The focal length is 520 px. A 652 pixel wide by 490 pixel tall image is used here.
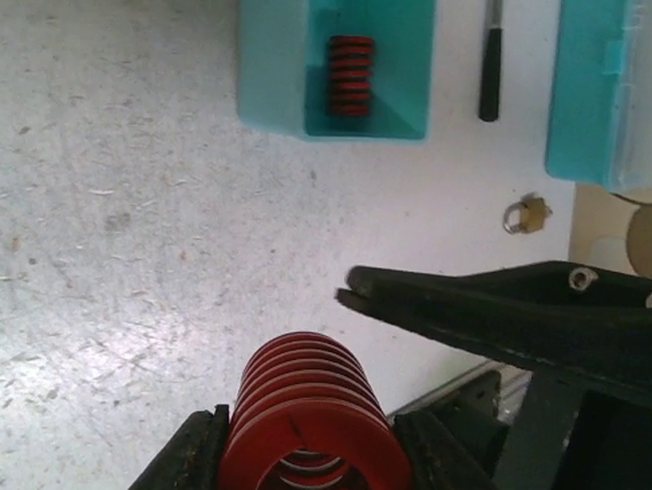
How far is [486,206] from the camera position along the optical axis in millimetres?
537

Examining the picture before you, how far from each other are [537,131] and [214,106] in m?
0.397

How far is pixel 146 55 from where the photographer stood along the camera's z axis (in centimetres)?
28.7

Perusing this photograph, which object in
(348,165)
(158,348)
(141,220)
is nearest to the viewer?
(141,220)

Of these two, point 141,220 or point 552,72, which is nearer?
point 141,220

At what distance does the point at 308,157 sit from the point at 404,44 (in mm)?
98

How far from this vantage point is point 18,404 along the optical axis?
272 mm

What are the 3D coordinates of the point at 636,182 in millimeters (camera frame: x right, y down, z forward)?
(311, -62, 526)

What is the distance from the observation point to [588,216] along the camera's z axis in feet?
2.251

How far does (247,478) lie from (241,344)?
0.960 feet

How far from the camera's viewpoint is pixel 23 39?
0.247 m

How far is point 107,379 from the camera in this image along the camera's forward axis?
0.303 metres

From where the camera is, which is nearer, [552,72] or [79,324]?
[79,324]

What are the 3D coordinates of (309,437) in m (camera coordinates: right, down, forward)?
(-0.002, 0.029, 0.077)

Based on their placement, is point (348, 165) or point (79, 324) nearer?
point (79, 324)

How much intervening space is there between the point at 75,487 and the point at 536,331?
30.1 centimetres

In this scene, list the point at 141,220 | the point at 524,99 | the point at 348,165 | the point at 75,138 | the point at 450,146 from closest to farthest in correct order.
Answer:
the point at 75,138, the point at 141,220, the point at 348,165, the point at 450,146, the point at 524,99

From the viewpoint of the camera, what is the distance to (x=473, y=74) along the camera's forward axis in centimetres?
48.2

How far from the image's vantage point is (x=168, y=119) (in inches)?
11.84

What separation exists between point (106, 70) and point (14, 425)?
0.643ft

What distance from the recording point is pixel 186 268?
12.81 inches

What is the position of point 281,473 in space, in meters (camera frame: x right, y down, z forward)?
(-0.008, 0.041, 0.093)

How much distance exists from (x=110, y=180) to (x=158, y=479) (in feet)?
0.819
